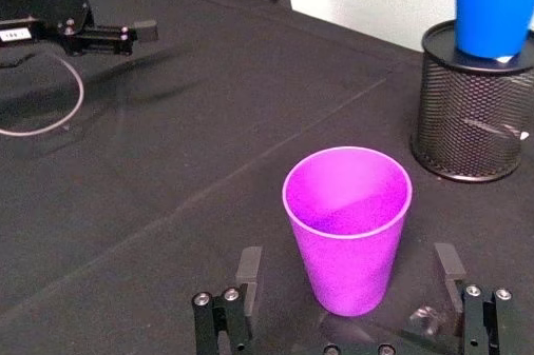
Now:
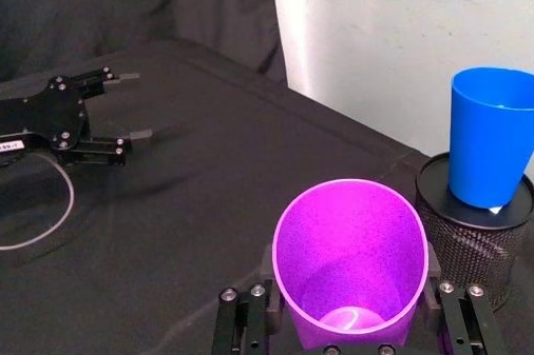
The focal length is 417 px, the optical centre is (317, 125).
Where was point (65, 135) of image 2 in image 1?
[70, 22]
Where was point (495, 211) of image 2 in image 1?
[504, 61]
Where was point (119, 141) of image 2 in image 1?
[124, 29]
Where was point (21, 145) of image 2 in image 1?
[28, 35]
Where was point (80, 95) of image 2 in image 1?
out of view
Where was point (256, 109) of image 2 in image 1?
[262, 28]
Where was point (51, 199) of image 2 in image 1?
[63, 106]
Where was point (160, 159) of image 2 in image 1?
[168, 71]
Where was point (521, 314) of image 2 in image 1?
[532, 177]
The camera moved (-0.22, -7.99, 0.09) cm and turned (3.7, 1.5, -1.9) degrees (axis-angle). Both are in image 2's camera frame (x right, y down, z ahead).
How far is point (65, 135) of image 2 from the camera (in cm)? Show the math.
In image 1: (70, 22)
Lens distortion: small
Without the rotation = (70, 22) rotated by (-3.7, -1.5, 1.9) degrees = (62, 40)
Disparity in y = 40 - 135 = -95 px
Pixels from centre = 40 - 125 = -85 px
Depth = (focal length · move down - pixels from centre · move ahead) / disparity = (417 · (-7.99) - (-85) · 0.09) / (-95) = (-3331.83 - (-7.65)) / (-95) = -3324.18 / (-95) = 35.0 cm
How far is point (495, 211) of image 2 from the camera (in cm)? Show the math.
In image 1: (504, 61)
Lens distortion: small
Without the rotation = (504, 61) rotated by (-3.7, -1.5, 1.9) degrees = (491, 95)
Disparity in y = 95 - 211 = -116 px
Pixels from centre = 95 - 125 = -30 px
Depth = (focal length · move down - pixels from centre · move ahead) / disparity = (417 · (-7.99) - (-30) · 0.09) / (-116) = (-3331.83 - (-2.7)) / (-116) = -3329.13 / (-116) = 28.7 cm
